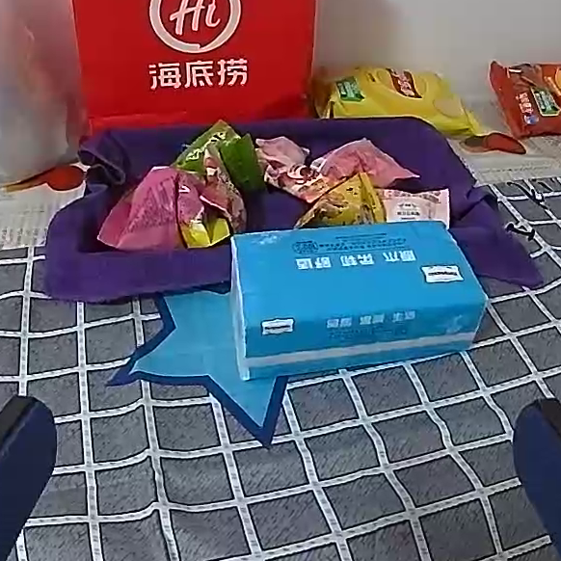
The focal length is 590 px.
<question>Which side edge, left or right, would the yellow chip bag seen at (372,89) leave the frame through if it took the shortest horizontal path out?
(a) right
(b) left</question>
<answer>(a)</answer>
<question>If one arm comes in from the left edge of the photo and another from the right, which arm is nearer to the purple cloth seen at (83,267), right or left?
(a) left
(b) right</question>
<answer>(a)</answer>
